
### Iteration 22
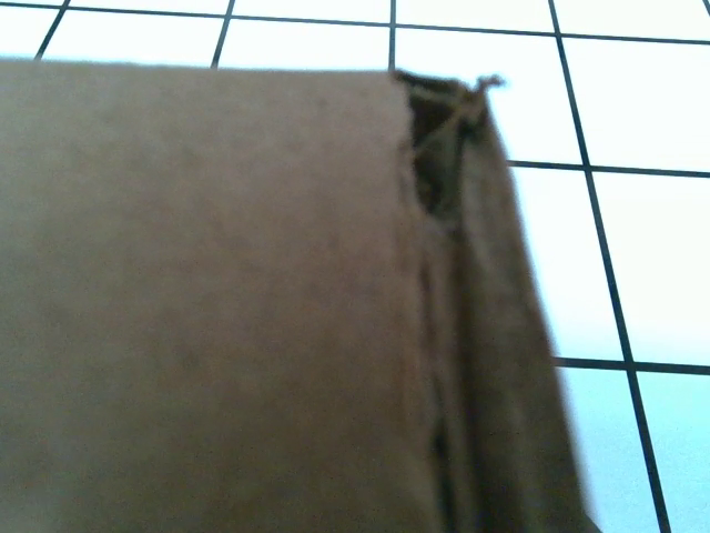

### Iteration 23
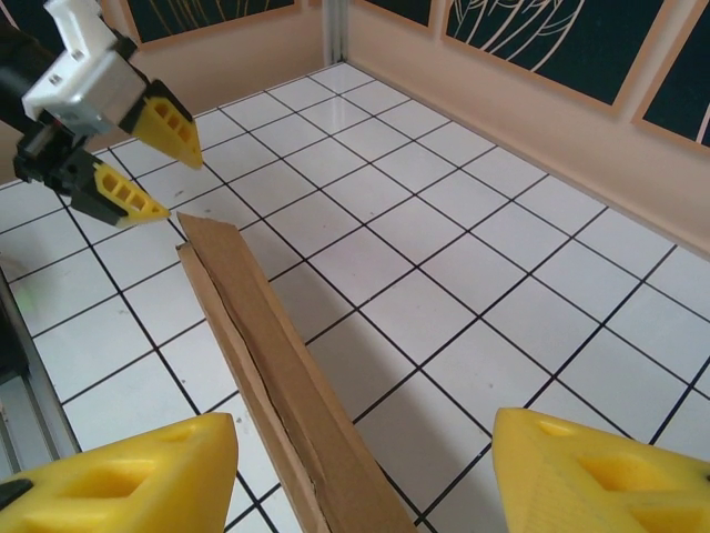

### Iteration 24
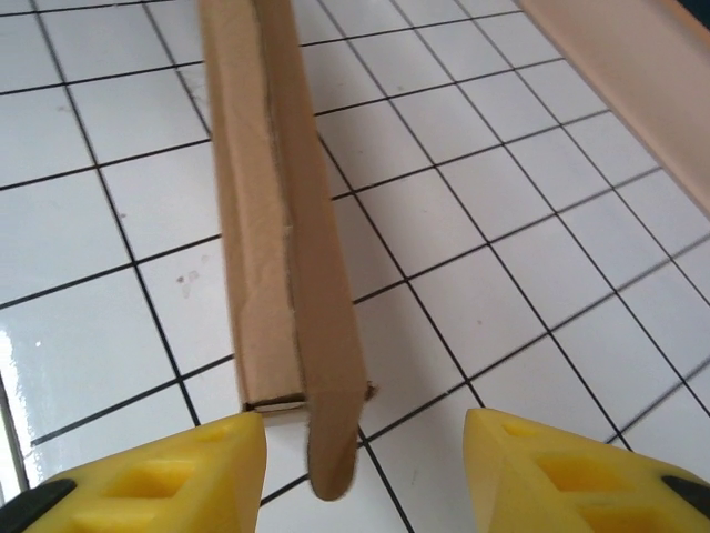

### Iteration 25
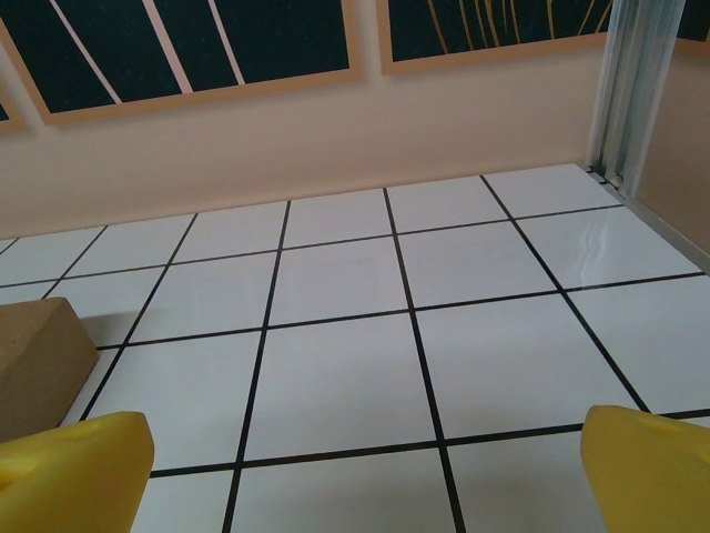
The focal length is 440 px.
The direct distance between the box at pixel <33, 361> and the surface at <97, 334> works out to 79 millimetres.
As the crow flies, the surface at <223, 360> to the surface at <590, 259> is 263 millimetres.
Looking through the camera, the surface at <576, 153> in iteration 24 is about 519 millimetres away.
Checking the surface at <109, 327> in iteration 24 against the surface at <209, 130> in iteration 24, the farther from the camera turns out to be the surface at <209, 130> in iteration 24.
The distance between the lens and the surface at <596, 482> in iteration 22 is 158 millimetres.
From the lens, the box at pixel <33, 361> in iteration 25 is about 236 millimetres away.
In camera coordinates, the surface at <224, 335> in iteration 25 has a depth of 296 millimetres.
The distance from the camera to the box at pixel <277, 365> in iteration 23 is 272 millimetres.
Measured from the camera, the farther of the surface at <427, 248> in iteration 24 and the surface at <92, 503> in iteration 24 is the surface at <427, 248> in iteration 24.
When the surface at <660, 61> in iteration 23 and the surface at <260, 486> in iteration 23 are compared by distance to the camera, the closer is the surface at <260, 486> in iteration 23.
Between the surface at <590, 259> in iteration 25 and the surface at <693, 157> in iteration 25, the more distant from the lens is the surface at <693, 157> in iteration 25.
